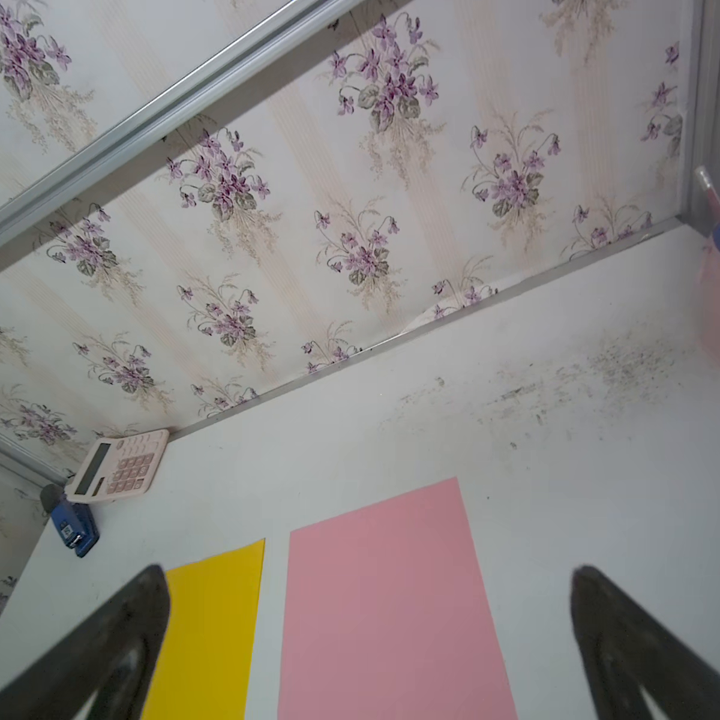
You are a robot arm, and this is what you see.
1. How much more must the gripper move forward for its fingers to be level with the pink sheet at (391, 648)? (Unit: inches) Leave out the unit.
6.1
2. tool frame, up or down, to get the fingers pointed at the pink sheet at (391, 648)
down
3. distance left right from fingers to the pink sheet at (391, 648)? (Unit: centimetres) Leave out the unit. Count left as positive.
-2.5
